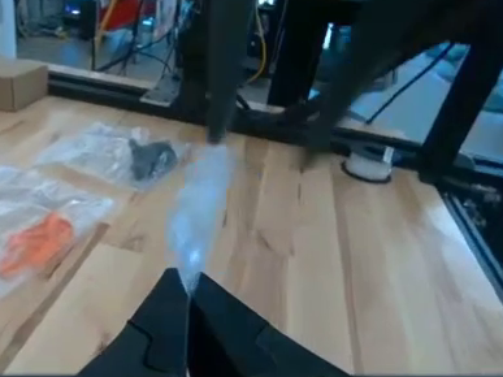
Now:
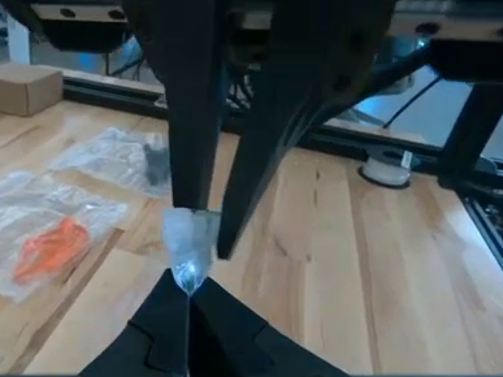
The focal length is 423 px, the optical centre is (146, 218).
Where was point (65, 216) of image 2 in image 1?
[50, 211]
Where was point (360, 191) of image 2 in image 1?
[343, 186]
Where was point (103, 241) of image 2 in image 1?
[88, 235]
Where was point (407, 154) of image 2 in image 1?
[388, 149]
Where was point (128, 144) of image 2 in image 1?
[113, 139]
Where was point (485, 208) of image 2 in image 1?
[463, 203]
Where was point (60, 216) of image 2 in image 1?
[45, 211]
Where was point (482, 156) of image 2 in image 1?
[461, 152]
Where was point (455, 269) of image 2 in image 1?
[433, 262]
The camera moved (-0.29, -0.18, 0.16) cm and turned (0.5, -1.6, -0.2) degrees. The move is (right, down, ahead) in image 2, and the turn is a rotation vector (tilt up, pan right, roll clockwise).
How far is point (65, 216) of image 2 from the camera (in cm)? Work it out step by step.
Match in image 1: (50, 211)
Lens distortion: small
Corrected for the turn = (50, 211) rotated by (-0.5, 1.6, 0.2) degrees = (62, 214)
Shift in x = 62 − 65 = -3 px, too small to triangulate
Depth ≈ 41.7 cm
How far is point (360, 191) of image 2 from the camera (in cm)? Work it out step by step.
Match in image 1: (343, 186)
Lens distortion: small
Corrected for the turn = (343, 186) rotated by (-0.5, 1.6, 0.2) degrees = (358, 190)
Shift in x = 358 − 360 = -2 px, too small to triangulate
Depth ≈ 52.9 cm
